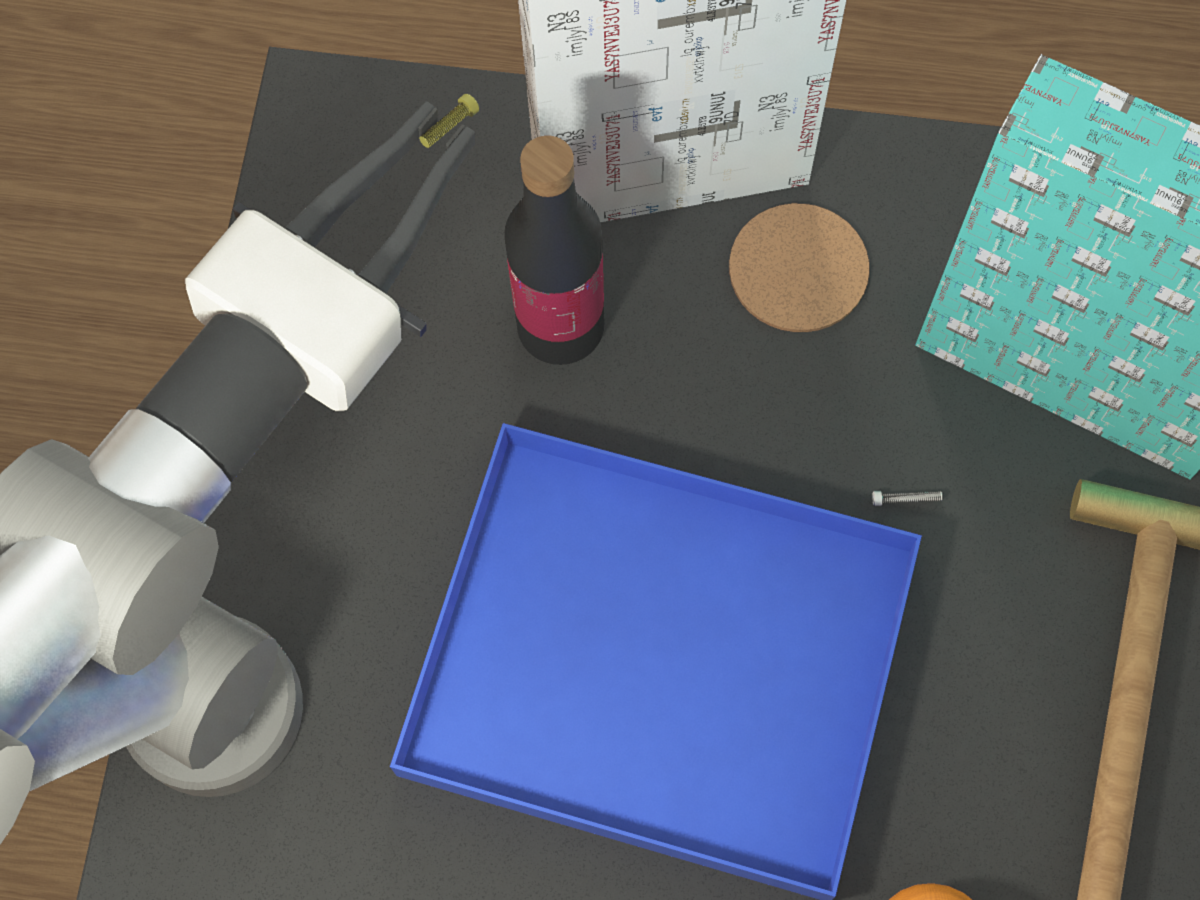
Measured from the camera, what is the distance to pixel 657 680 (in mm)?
1136

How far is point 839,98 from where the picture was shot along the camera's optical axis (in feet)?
6.69

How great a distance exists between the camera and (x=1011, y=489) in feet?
3.87

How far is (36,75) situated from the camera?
2.06 metres

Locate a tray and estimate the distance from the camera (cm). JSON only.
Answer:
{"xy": [661, 661], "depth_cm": 114.0}

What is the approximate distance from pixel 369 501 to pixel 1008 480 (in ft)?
1.39

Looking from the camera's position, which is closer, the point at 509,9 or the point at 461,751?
the point at 461,751

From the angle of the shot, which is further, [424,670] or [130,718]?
[424,670]

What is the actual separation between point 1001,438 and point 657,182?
0.946ft

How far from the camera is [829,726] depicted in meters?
1.12

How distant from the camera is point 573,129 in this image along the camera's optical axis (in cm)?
112.2

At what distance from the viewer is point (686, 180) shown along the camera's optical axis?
1.22 metres

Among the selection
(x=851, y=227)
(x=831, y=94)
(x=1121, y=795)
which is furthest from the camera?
(x=831, y=94)

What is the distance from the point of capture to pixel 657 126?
113.9 centimetres

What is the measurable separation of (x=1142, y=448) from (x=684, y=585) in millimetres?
316

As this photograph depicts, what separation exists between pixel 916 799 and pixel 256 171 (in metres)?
0.63

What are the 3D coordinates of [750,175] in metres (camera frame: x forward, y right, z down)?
(1.227, 0.104, -0.189)

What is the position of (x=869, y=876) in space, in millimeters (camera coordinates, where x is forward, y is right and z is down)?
(1096, 166, 262)
